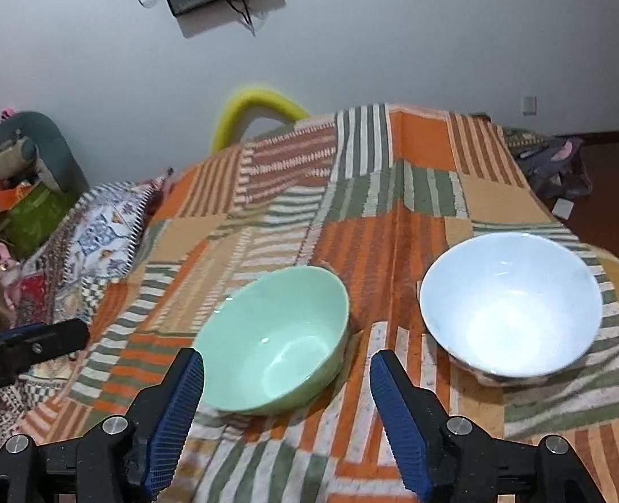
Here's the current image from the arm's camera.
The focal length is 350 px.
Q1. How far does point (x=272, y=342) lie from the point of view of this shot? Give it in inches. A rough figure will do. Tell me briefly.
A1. Point (x=272, y=342) sits 12 inches from the camera.

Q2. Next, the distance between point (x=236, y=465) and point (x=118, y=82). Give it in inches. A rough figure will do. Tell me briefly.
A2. The direct distance between point (x=236, y=465) and point (x=118, y=82) works out to 60 inches.

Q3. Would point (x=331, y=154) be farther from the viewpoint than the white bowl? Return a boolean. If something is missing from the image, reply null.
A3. true

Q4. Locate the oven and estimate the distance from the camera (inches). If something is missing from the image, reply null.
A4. null

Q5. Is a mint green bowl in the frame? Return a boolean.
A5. true

